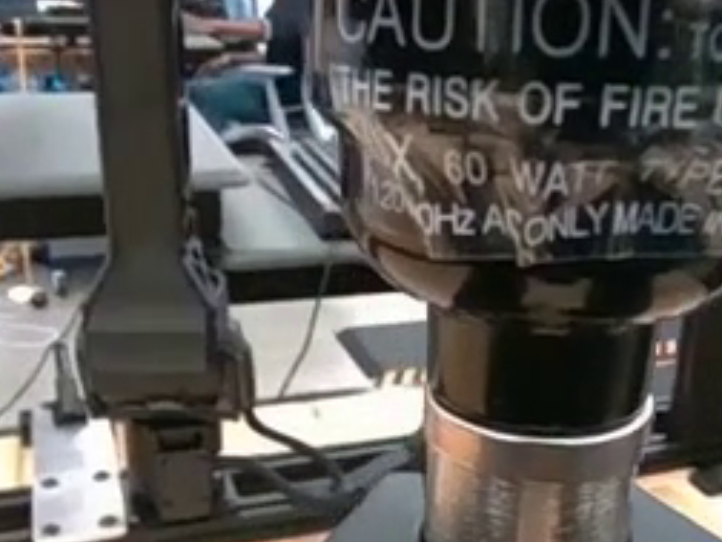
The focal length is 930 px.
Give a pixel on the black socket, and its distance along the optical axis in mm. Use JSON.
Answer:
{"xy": [577, 107], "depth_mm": 59}

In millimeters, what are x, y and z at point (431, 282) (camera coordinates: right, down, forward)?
(5, 1, 68)

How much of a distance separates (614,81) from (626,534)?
42 millimetres

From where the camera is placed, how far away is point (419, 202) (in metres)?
0.065

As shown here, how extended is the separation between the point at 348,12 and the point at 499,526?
41 millimetres

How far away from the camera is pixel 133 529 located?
43.5 centimetres

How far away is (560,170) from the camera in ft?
0.198

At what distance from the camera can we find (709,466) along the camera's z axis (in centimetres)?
53.4

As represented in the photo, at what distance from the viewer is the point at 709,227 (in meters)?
0.063

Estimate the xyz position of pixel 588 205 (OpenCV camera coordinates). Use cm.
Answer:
(1.5, -0.4, 6.1)

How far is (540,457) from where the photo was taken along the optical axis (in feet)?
0.234

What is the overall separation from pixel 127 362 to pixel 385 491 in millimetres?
320

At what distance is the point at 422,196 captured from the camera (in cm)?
6.5

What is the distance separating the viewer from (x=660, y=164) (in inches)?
2.37
